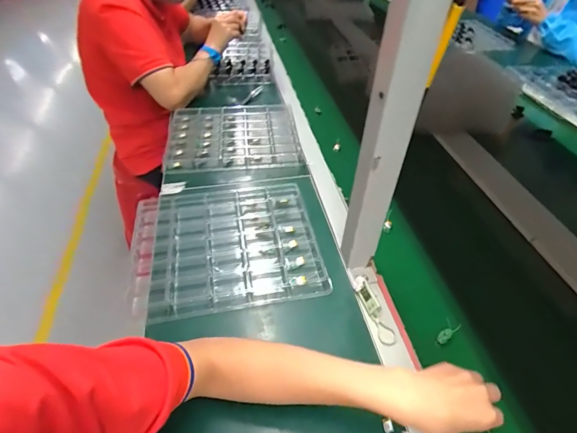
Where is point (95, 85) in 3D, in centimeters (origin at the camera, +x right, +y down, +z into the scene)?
(-52.5, -35.8, 96.7)

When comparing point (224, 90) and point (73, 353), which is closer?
point (73, 353)

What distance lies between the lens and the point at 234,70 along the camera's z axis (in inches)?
40.91

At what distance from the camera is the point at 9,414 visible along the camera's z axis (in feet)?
0.68

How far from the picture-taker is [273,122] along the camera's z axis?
83.7cm

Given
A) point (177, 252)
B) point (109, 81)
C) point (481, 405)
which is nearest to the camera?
point (481, 405)

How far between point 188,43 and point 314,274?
1.16 m

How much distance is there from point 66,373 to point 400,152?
382 mm

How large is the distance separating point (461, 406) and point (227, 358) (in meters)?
0.24

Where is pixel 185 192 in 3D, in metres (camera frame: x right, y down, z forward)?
(-0.196, -0.045, 0.673)

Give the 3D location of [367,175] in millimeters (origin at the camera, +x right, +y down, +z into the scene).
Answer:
(97, -50, 440)

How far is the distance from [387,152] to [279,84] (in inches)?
24.83

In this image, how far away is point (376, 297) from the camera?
20.28 inches

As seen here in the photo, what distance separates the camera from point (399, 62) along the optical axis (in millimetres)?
341

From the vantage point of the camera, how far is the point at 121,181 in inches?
46.50

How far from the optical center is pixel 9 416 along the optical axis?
0.21 m

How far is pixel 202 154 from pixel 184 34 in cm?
76.9

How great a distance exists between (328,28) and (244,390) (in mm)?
1353

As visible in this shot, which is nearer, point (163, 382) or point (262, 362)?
point (163, 382)

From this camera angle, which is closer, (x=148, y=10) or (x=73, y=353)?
(x=73, y=353)

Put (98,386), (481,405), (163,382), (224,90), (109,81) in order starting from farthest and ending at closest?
(224,90), (109,81), (481,405), (163,382), (98,386)

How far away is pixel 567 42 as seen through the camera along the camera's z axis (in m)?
1.21

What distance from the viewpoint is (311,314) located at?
1.645 ft
